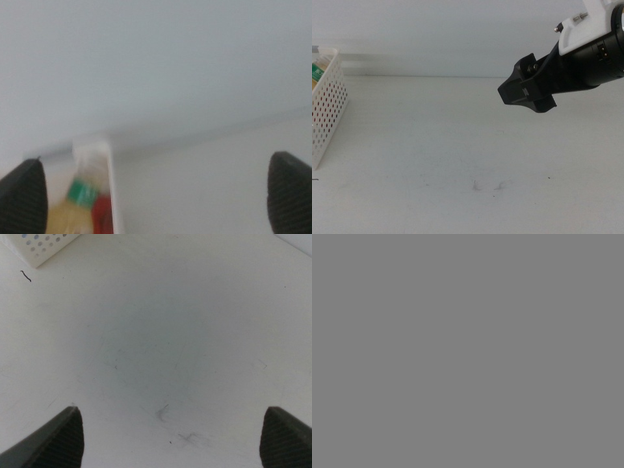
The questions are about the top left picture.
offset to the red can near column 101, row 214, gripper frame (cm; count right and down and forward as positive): (-6, +27, +31)
